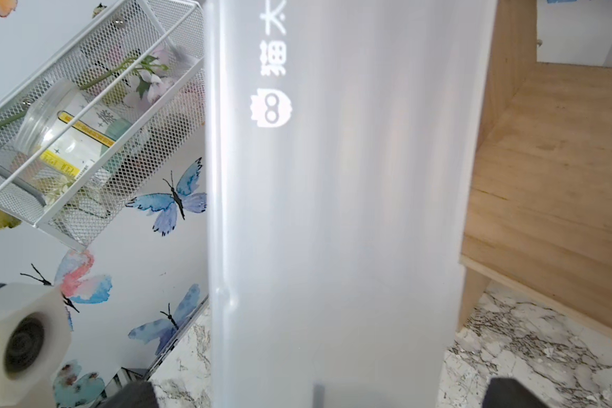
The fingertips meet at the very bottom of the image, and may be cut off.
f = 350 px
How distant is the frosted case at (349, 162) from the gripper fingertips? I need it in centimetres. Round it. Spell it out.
six centimetres
